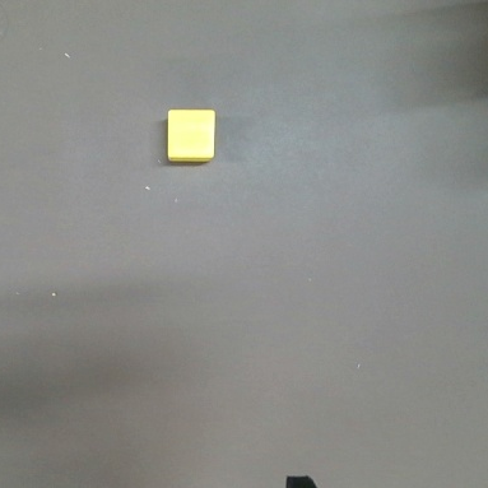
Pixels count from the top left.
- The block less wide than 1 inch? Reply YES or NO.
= NO
